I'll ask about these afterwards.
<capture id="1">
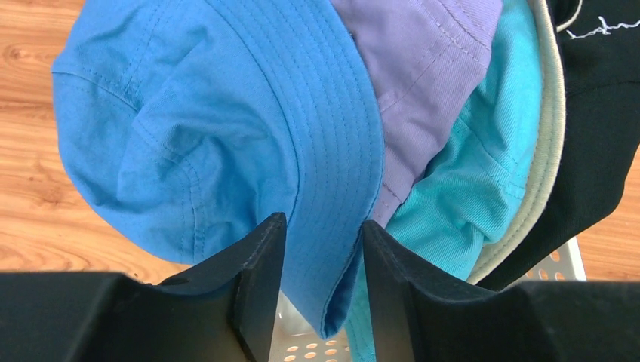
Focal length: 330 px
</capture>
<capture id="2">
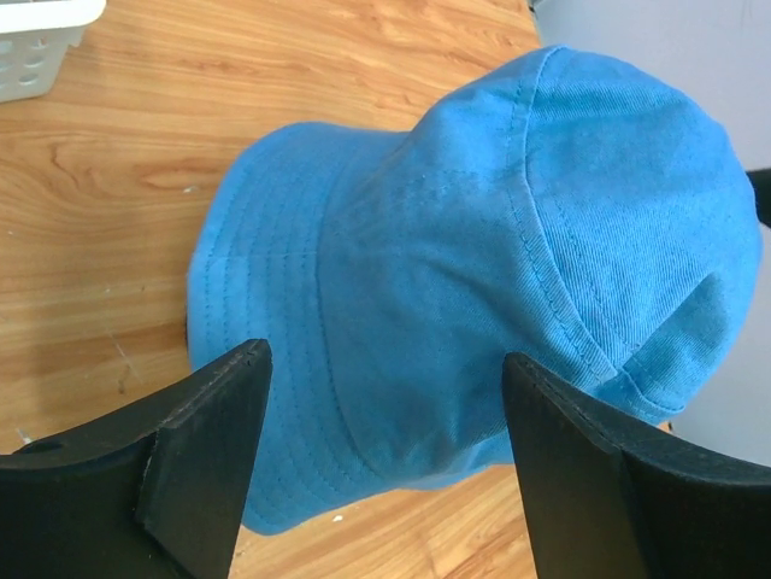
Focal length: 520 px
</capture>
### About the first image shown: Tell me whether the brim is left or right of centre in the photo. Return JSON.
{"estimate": "right"}

